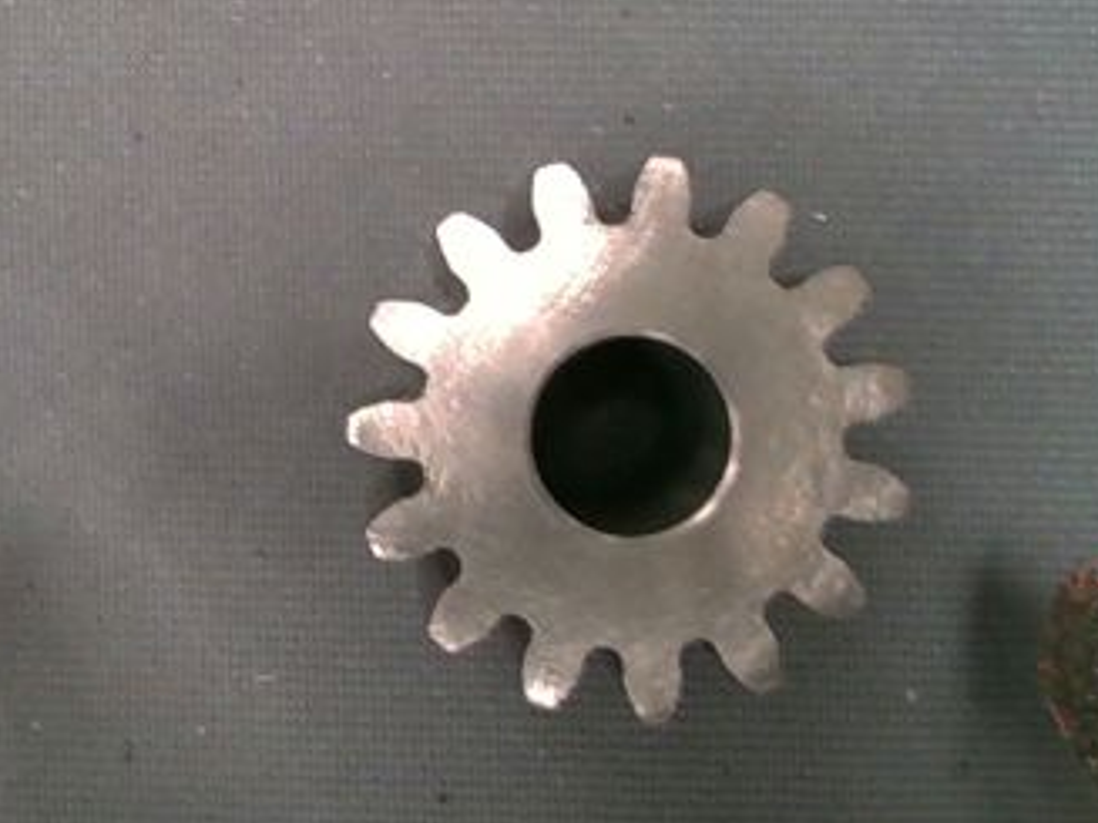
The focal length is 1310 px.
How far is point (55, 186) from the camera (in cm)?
12.1
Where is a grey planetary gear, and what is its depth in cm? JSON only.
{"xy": [632, 414], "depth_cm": 11.0}
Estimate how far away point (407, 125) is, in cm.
12.1
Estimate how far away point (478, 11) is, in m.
0.121
